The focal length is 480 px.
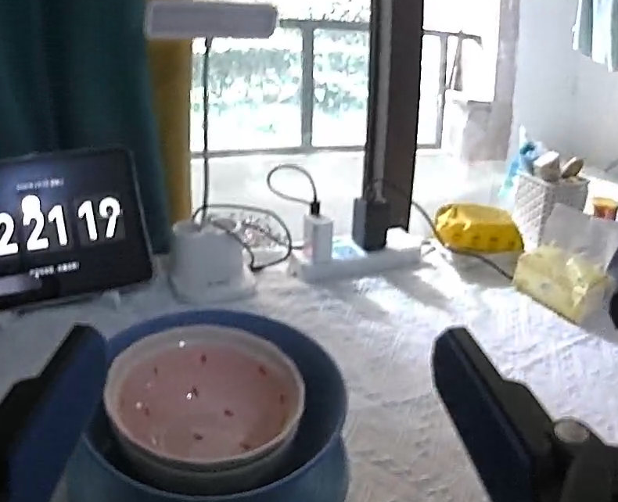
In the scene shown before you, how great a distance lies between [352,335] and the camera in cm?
51.9

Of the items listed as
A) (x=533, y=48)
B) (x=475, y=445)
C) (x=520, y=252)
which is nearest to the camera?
(x=475, y=445)

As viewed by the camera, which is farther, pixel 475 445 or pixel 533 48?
pixel 533 48

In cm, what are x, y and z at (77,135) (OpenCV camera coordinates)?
(-28.6, -14.0, 53.1)

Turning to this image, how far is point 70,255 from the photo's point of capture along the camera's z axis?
0.511 m

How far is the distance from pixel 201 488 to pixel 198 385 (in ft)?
0.340

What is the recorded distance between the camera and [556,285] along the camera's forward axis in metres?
0.545

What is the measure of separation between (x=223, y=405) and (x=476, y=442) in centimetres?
25.3

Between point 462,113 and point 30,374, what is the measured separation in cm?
229.6

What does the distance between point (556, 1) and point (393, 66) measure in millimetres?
2041

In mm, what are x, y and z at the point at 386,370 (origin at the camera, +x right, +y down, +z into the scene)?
(77, 118, 461)

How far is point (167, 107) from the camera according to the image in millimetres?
551

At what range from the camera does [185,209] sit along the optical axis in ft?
2.073

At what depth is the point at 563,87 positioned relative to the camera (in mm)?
2277

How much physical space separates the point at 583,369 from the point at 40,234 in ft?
2.054

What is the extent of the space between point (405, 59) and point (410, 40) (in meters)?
0.033

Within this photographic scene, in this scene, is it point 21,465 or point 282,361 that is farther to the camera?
point 282,361

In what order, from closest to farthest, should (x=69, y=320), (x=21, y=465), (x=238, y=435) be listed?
(x=21, y=465) → (x=238, y=435) → (x=69, y=320)

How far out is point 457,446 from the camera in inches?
14.41

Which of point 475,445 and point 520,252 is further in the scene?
point 520,252

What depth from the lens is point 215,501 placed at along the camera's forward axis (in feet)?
0.674

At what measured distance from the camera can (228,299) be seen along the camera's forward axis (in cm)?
57.0

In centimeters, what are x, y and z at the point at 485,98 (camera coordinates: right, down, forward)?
(91.8, -75.7, 225.7)
